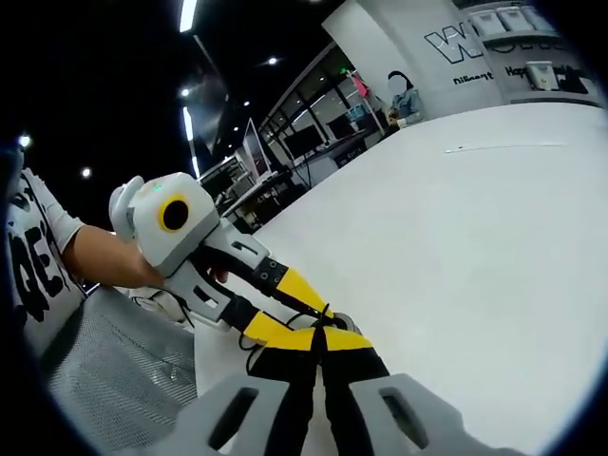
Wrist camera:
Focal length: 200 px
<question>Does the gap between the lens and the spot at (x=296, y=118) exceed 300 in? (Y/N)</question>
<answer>N</answer>
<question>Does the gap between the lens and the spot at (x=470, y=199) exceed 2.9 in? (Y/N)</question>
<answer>Y</answer>
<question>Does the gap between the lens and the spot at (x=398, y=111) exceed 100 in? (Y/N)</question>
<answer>N</answer>
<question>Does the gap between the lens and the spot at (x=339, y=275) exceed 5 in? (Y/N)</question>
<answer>Y</answer>
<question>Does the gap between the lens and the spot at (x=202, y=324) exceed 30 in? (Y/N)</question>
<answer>N</answer>
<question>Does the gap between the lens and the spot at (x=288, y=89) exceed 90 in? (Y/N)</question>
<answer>Y</answer>
